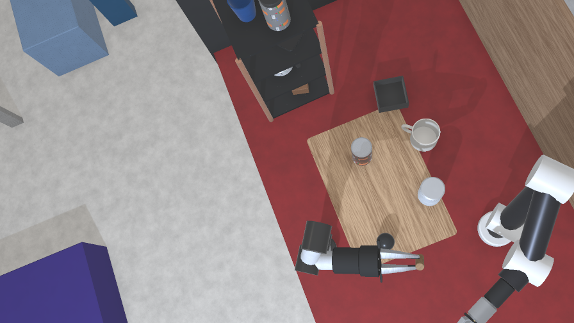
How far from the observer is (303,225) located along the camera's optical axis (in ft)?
5.862

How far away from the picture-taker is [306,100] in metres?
1.882

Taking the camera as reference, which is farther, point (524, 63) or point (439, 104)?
point (439, 104)

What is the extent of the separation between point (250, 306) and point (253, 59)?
1.478 meters

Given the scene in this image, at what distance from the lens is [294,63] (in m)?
1.572

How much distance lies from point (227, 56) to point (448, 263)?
3.463ft

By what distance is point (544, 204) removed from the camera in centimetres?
125.6

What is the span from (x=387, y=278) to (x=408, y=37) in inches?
32.86

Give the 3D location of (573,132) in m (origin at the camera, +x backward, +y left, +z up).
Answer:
(-1.482, -0.787, 0.080)

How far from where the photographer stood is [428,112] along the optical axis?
1.817 m

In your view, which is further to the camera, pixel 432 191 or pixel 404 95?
pixel 404 95

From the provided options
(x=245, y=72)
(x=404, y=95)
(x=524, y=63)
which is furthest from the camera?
(x=404, y=95)

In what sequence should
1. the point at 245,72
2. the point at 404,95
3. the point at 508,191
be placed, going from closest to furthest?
the point at 245,72
the point at 508,191
the point at 404,95

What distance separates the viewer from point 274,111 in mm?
1890

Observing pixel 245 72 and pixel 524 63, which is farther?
pixel 524 63

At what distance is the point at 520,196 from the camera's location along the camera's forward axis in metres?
1.371

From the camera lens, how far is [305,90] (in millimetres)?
1866

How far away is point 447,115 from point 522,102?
23.3cm

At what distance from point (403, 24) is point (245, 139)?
121.9 cm

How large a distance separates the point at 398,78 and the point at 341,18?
1.054ft

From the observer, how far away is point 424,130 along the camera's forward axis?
1800 mm

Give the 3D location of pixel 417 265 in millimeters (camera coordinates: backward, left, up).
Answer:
(-1399, -339, -270)

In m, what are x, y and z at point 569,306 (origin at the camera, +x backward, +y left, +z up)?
(-1.609, -0.843, -0.434)
